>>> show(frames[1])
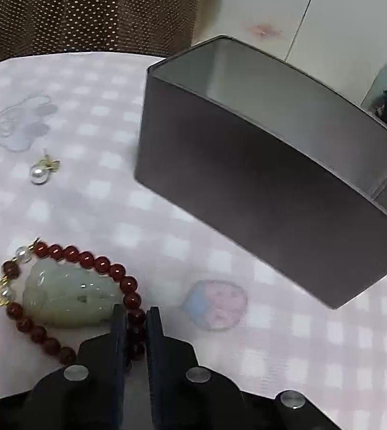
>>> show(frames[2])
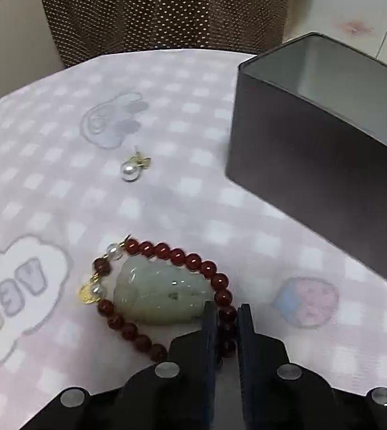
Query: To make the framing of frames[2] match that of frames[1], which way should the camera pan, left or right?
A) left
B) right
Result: B
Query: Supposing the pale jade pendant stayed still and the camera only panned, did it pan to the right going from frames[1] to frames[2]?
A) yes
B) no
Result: B
